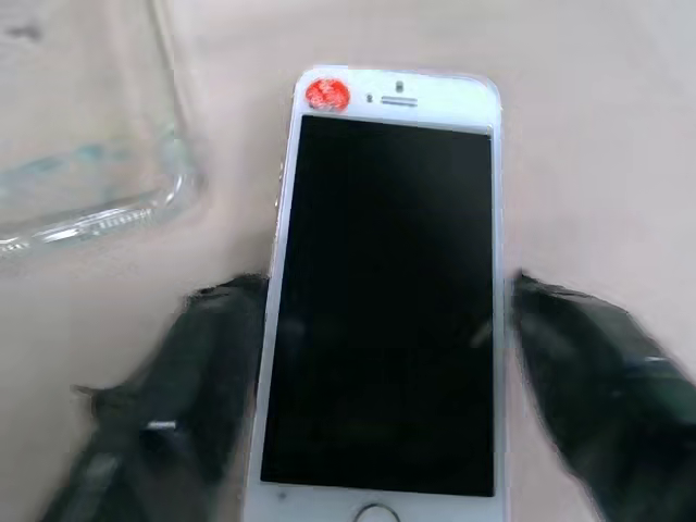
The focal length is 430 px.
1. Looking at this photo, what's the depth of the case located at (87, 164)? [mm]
107 mm
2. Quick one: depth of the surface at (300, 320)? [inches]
3.7 in
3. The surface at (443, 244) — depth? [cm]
10.1 cm
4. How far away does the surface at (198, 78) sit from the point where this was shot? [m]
0.119 m
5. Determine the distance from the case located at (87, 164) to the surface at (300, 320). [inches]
2.7 in
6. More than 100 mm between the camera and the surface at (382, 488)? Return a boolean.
false
